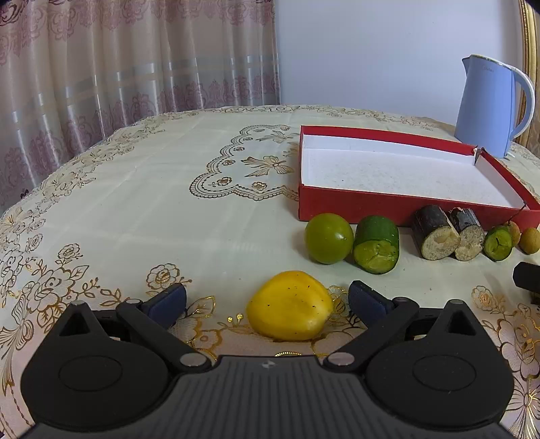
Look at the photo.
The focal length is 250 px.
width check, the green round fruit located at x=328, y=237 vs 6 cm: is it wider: nope
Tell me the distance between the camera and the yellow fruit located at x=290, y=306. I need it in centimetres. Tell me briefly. Around 12.4 cm.
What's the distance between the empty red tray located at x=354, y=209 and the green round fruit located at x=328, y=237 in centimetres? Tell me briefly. About 5.6 cm.
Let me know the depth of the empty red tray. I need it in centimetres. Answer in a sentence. It's roughly 20.1 cm from the lens.
